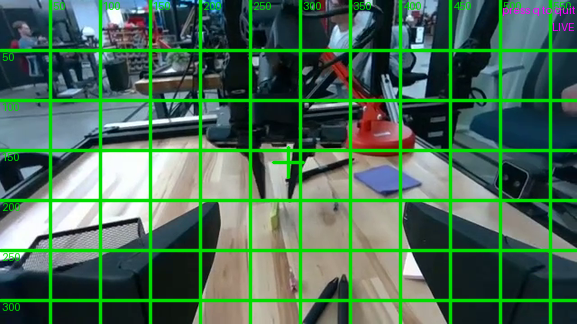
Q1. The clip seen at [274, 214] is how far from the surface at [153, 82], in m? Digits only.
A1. 1.525

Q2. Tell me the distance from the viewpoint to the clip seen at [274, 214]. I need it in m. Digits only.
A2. 0.392

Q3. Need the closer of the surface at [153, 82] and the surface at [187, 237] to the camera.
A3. surface at [187, 237]

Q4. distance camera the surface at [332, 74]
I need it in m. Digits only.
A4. 0.705

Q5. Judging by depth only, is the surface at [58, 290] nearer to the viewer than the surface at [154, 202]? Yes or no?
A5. yes

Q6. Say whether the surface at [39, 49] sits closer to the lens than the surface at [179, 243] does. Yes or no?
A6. no

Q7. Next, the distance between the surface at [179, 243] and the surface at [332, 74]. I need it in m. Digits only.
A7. 0.686

